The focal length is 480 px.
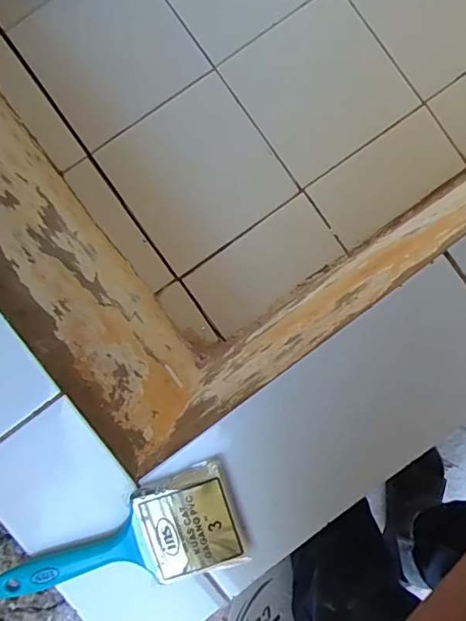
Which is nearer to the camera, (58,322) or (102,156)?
(58,322)

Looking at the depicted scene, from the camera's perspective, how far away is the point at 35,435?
398 millimetres

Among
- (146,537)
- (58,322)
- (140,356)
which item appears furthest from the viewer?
(140,356)

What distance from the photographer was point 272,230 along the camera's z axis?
94.4 centimetres

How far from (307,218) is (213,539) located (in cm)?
68.2

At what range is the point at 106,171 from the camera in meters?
0.94

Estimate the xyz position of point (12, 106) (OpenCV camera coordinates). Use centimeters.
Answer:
(-42.4, -39.5, 93.6)

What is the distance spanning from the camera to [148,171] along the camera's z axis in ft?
3.17

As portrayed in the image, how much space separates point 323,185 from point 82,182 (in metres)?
0.50

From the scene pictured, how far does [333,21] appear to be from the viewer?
0.92m

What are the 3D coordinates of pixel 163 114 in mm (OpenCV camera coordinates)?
(-137, -389, 944)

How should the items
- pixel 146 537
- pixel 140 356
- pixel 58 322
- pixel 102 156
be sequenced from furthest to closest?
1. pixel 102 156
2. pixel 140 356
3. pixel 58 322
4. pixel 146 537

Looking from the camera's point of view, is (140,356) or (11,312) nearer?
(11,312)

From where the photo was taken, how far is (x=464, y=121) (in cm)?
92.4

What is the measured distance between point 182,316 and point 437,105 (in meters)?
0.66

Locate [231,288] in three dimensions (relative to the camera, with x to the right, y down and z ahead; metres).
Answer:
(-0.003, -0.045, 0.956)

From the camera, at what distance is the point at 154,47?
0.97m

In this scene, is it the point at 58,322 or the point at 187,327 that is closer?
the point at 58,322

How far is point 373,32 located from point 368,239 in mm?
414

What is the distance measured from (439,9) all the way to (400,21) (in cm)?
9.0

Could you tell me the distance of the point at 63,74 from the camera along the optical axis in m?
0.96

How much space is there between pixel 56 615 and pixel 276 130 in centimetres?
118.8

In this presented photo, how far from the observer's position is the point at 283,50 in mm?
929
